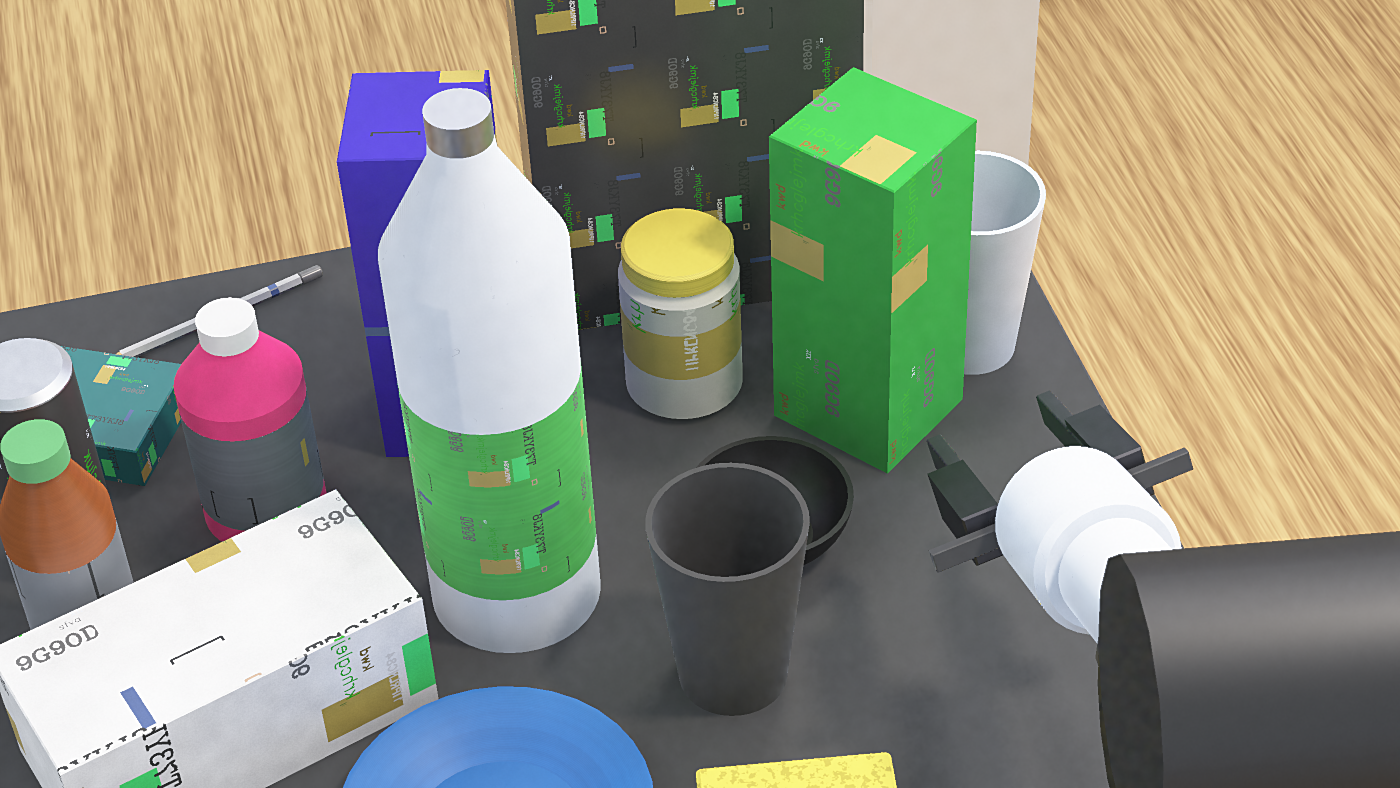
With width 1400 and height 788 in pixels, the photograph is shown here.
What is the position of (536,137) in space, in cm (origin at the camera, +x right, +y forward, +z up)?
(-8.8, 136.2, 13.8)

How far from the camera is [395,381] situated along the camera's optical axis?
1351 millimetres

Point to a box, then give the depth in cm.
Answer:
(225, 662), 118.5 cm

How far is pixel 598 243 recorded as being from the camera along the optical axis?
1420 mm

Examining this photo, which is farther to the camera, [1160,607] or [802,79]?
[802,79]

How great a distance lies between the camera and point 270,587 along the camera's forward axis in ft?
3.998

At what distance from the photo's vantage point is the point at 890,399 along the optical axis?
133.1 cm

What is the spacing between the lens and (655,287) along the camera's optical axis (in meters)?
1.337

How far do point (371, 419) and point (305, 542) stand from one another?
0.183 meters

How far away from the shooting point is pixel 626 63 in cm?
134.0

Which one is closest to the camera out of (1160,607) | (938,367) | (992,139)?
(1160,607)

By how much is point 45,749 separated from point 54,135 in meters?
1.801

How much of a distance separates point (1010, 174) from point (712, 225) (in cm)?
16.9

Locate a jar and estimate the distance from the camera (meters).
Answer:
(680, 314), 1.343 meters

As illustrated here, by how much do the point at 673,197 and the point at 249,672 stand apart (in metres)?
0.384

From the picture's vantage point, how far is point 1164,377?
8.174ft

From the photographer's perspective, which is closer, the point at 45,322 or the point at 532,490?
the point at 532,490

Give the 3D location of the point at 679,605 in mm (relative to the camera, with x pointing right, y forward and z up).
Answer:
(-10, 1194, -100)

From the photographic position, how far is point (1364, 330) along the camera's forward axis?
8.305ft
